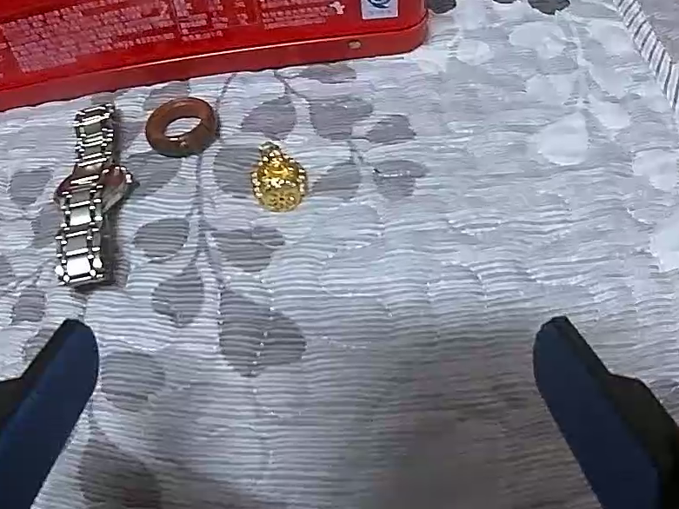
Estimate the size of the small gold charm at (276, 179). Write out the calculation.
True span ≈ 2.0 cm
Edges: (257, 201), (294, 159)
Apparent span = √((294 − 257)² + (201 − 159)²) = 56 px
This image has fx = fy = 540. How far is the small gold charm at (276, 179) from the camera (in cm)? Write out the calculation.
Distance from the camera = focal length × true span / apparent span = 540 × 2.0 / 56 = 19.3 cm
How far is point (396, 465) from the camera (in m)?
0.124
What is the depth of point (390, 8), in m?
0.210
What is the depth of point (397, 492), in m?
0.120
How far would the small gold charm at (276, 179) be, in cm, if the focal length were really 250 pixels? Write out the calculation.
Distance from the camera = focal length × true span / apparent span = 250 × 2.0 / 56 = 8.9 cm
